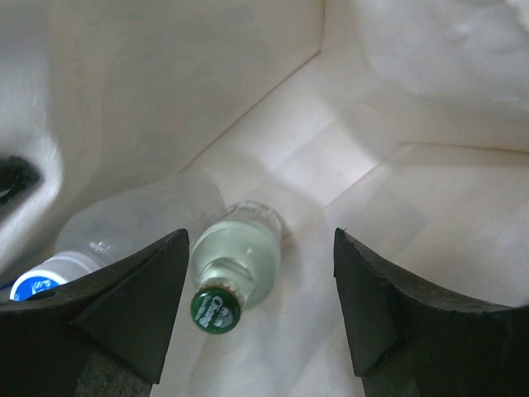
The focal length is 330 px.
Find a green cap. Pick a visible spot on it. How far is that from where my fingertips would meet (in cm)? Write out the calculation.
Where the fingertips would meet: pixel (259, 237), depth ≈ 14.9 cm
Green cap: pixel (216, 309), depth ≈ 16.9 cm
Forward = object depth − fingertip depth = 16.9 − 14.9 = 2.0 cm
Right of the fingertips ≈ -2.3 cm
Down from the fingertips ≈ 4.1 cm
Total distance = √(forward² + right² + down²) = √(2.0² + (-2.3)² + 4.1²) = 5.1 cm
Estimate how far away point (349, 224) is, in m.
0.282
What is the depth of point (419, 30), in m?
0.126
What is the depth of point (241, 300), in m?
0.175
